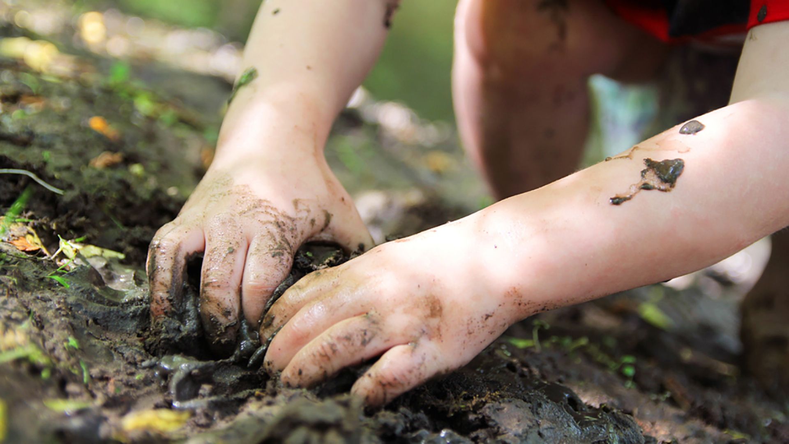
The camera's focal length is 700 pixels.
**Estimate depth: the yellow leaf near x=155, y=420.**
23 centimeters

**depth check: the dark mud clump near x=654, y=179 vs the surface at x=299, y=161, which is farther**
The surface at x=299, y=161

**How far is the surface at x=231, y=377 from where the picture was taken?**
26 centimeters

**How far away from the viewer does the surface at x=393, y=299 sit?**
25 centimeters

**From the camera's point of view, is the surface at x=408, y=257 more than 50 centimeters away? Write 1 for yes and 0 for no.**
0

**Kindly provide the distance between the yellow leaf near x=155, y=420 and the dark mud clump near x=654, y=179.**
20 centimeters

